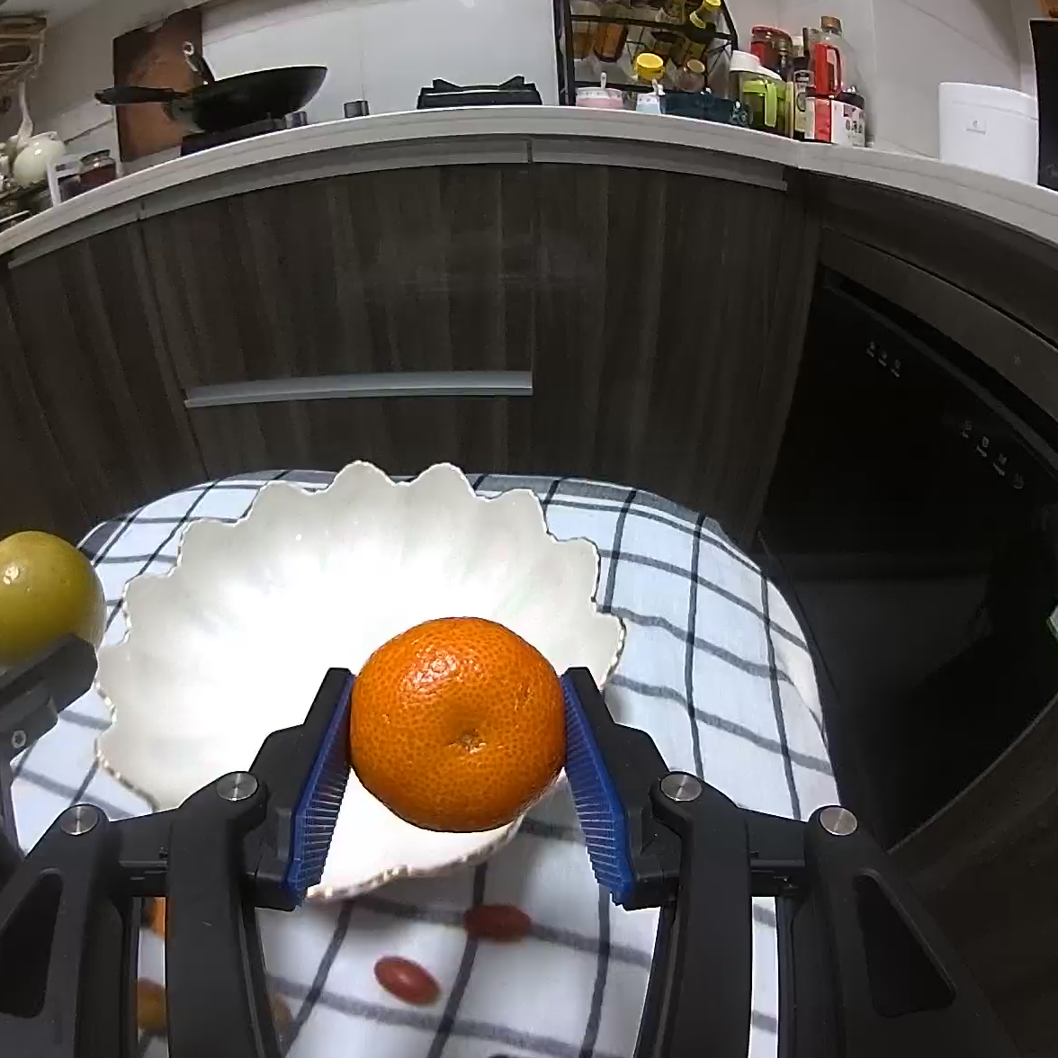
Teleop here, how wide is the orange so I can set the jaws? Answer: 4.2 cm
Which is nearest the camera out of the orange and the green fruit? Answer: The orange
